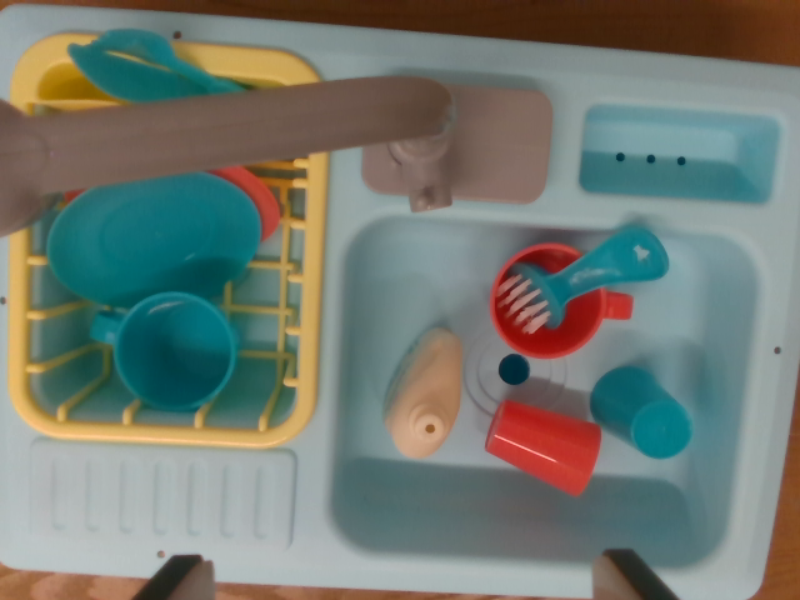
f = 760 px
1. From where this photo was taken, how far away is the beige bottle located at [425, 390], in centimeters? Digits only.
35.1
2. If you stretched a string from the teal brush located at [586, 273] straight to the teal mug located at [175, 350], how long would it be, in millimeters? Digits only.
221
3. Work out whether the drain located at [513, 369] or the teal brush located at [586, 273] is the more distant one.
drain
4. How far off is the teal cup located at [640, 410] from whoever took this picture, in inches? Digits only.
15.0
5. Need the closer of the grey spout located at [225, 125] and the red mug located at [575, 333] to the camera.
grey spout
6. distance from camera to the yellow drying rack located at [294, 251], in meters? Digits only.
0.413
